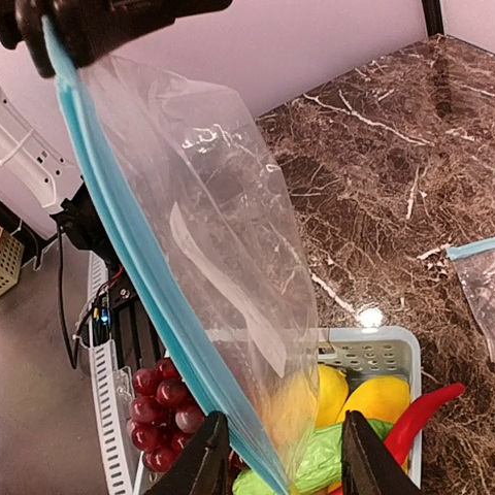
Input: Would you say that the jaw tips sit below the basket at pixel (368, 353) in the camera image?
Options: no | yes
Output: yes
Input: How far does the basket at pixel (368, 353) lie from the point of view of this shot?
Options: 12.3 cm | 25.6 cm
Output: 25.6 cm
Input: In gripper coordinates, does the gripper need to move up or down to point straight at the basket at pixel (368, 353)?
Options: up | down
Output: down
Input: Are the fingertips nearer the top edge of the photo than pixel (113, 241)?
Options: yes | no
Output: no
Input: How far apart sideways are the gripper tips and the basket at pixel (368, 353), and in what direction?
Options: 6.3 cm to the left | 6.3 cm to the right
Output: 6.3 cm to the right
